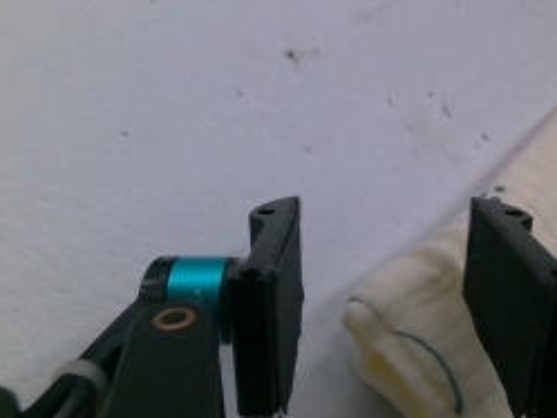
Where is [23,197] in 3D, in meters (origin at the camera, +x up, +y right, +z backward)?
(0.003, -0.067, -0.137)

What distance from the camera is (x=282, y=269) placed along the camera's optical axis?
0.08 m

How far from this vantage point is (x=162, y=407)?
0.06 metres

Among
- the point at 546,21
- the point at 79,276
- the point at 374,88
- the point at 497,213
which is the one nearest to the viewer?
the point at 497,213

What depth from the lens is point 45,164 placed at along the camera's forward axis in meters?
0.14

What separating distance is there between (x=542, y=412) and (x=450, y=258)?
0.146 ft

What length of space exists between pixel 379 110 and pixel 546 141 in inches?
2.26

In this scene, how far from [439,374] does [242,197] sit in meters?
0.07

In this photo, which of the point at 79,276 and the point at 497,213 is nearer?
the point at 497,213

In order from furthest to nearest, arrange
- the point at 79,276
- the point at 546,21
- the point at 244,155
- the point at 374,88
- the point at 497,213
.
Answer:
the point at 546,21 > the point at 374,88 > the point at 244,155 > the point at 79,276 > the point at 497,213

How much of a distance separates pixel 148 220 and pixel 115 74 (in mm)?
57

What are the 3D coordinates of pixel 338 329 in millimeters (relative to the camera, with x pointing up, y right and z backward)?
(-31, 16, -123)

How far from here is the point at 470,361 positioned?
92 millimetres

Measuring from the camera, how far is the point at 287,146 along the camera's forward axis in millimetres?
154

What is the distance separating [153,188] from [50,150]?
31mm

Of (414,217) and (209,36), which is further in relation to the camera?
(209,36)

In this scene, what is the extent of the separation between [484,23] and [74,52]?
6.34 inches

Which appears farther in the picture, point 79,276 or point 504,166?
point 504,166

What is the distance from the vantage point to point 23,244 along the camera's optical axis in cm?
13.0

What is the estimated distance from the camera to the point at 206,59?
0.17 metres

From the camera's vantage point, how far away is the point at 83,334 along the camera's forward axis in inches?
4.66

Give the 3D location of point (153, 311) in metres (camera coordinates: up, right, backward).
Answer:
(-0.015, -0.018, -0.074)

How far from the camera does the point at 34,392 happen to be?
111 millimetres
